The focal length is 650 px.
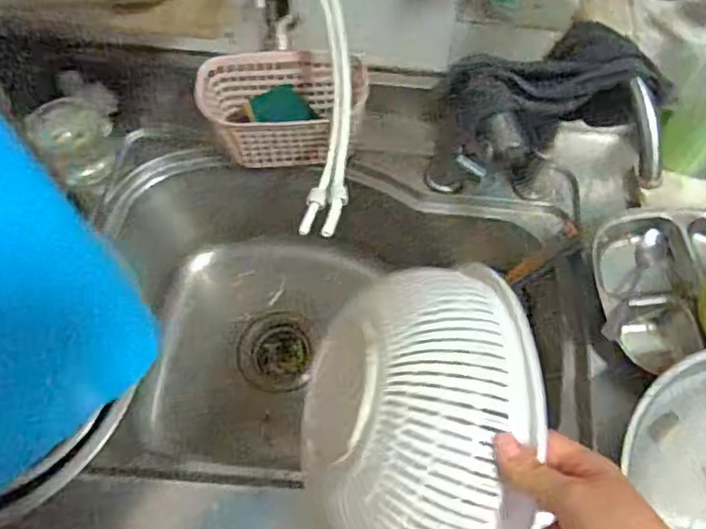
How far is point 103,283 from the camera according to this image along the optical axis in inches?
31.17

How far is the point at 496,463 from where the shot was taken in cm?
39.7

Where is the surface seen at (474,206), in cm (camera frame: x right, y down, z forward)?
(14.7, -7.0, 77.2)

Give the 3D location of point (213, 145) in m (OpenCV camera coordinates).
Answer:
(-0.164, -0.143, 0.788)

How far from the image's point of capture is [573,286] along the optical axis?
2.266 feet

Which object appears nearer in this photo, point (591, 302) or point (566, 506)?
point (566, 506)

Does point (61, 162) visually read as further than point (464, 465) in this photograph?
Yes

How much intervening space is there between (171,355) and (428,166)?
1.303ft

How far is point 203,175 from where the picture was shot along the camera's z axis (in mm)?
807

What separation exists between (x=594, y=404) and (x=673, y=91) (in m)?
0.361

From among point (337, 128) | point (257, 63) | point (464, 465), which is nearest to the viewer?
point (464, 465)

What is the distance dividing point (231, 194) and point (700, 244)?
0.556 m

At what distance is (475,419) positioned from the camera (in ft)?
1.329

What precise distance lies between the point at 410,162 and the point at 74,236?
38.5 centimetres

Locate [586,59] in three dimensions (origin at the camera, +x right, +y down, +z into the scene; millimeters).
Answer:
(186, -164, 500)

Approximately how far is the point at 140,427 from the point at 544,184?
0.558 meters

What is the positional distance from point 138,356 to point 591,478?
606 mm

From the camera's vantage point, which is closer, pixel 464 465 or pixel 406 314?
pixel 464 465

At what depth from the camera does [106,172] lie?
0.756 m

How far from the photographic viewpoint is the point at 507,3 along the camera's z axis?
2.292 feet

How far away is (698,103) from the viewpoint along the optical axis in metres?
0.667

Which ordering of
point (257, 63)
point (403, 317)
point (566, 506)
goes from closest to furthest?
point (566, 506) < point (403, 317) < point (257, 63)

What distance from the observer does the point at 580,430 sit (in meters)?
0.622
